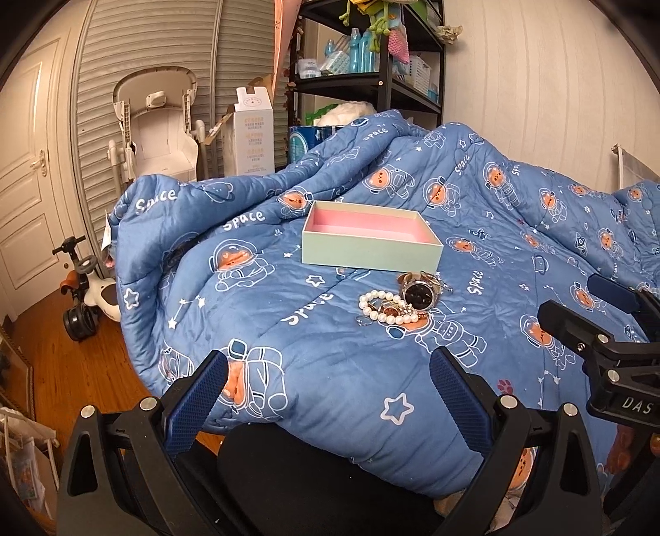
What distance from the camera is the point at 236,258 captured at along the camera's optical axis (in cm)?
34.3

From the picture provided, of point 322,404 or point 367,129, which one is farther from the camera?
point 367,129

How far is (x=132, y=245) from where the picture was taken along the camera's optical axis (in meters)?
0.273

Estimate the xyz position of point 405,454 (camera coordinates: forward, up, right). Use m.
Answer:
(0.151, -0.134, 0.057)

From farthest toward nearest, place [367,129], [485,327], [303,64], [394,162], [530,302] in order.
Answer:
1. [303,64]
2. [367,129]
3. [394,162]
4. [530,302]
5. [485,327]

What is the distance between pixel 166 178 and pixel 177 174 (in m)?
0.897

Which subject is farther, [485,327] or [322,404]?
[485,327]

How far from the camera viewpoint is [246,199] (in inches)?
16.23

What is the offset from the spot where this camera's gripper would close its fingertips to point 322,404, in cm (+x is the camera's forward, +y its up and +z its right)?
(5.3, -6.6, -0.5)

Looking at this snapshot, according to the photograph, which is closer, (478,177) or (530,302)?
(530,302)

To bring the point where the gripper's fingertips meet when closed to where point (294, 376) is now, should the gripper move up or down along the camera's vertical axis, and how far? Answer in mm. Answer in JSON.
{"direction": "down", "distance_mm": 48}

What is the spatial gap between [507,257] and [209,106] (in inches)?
65.88

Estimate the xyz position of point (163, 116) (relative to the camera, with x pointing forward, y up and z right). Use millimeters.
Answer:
(925, 859, -888)

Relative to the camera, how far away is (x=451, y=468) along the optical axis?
0.438 ft

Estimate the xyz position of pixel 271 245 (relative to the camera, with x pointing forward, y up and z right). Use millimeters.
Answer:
(385, 50, -91)

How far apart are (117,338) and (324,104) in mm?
2121

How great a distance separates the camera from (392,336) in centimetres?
24.5

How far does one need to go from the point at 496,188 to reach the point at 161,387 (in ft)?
2.695

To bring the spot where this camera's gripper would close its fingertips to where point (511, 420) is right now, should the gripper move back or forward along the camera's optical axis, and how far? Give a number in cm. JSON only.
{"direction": "back", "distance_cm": 7.9}

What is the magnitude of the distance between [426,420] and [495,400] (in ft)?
0.399

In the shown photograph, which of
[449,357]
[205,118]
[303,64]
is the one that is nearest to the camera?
[449,357]

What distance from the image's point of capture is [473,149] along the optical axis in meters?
0.519

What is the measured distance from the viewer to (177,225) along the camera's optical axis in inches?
12.14

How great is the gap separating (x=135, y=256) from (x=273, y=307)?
0.213m

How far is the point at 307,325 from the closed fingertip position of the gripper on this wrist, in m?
0.119

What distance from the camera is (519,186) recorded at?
522 mm

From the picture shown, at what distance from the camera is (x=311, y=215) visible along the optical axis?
1.398 ft
